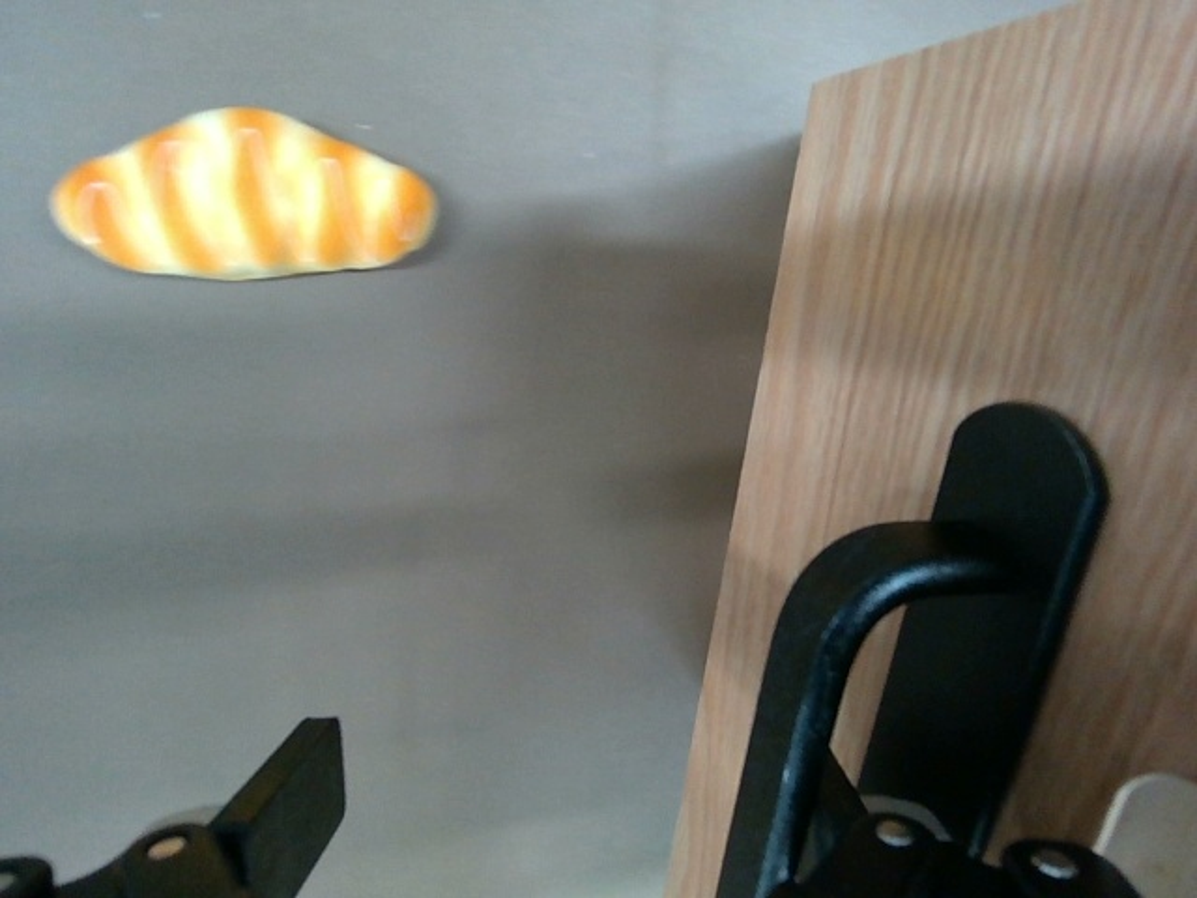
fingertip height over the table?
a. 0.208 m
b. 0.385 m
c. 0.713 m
a. 0.208 m
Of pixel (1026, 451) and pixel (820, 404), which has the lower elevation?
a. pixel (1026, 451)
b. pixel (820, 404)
b. pixel (820, 404)
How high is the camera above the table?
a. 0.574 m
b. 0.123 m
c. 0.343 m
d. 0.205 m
c. 0.343 m
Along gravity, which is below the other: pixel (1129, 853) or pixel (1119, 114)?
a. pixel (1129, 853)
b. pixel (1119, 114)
b. pixel (1119, 114)
